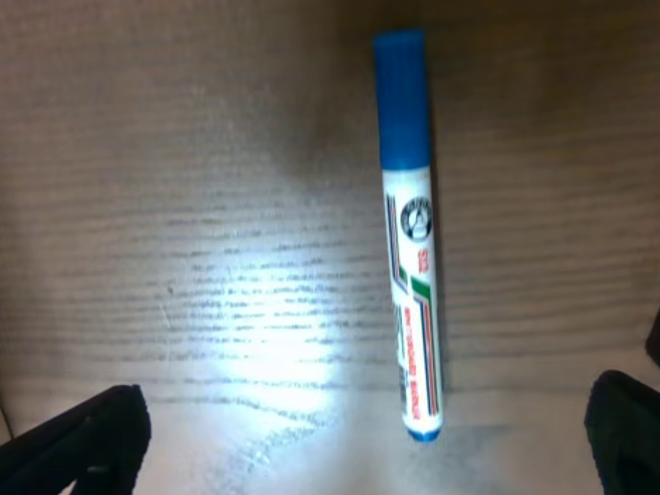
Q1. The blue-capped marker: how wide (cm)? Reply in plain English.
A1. roughly 1.4 cm

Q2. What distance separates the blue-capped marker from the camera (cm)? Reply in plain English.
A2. 13.3 cm or so.

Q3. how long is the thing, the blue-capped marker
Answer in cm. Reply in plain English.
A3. That's around 13.6 cm.

